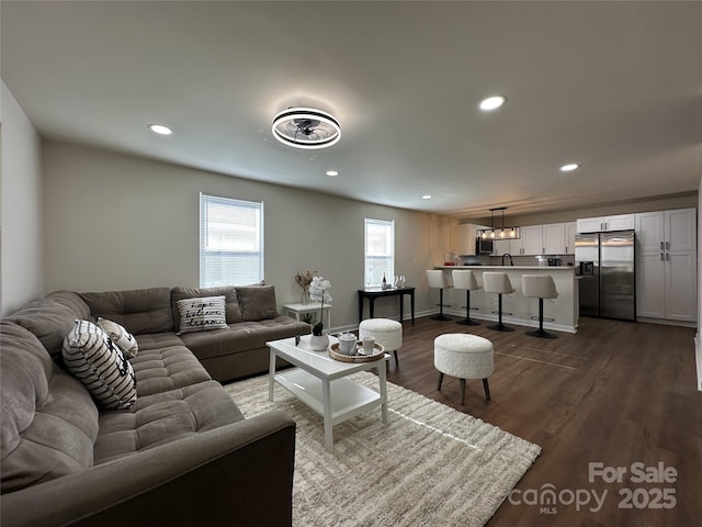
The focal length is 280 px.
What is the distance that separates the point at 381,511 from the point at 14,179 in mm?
3200

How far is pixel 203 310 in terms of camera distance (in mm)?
3061

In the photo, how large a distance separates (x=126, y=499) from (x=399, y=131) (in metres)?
2.70

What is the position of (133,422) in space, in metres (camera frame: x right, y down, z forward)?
(-1.09, 0.79, 1.41)

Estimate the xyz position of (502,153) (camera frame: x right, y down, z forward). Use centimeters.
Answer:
(161, -117, 298)

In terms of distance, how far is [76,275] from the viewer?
2.84m

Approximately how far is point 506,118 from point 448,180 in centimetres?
174

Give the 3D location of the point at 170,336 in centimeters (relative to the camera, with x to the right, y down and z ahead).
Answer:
(-179, 73, 280)

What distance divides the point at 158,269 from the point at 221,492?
3.11 m

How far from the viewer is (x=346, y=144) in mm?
2768

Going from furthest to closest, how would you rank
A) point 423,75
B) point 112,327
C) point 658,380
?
1. point 658,380
2. point 112,327
3. point 423,75

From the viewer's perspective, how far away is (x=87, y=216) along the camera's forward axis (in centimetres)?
288

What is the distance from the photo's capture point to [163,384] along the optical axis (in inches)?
71.2

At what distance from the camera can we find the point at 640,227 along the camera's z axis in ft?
17.9

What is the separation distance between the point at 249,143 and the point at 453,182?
111 inches

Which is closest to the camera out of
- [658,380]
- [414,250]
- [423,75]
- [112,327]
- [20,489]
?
[20,489]

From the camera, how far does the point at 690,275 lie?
16.3 ft

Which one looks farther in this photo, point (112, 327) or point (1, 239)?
point (112, 327)

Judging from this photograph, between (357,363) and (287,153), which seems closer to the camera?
(357,363)

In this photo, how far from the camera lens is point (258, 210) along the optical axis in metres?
4.07

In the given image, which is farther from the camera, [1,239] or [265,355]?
[265,355]

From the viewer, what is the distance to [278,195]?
420 centimetres

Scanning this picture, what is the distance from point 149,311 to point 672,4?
13.9 ft
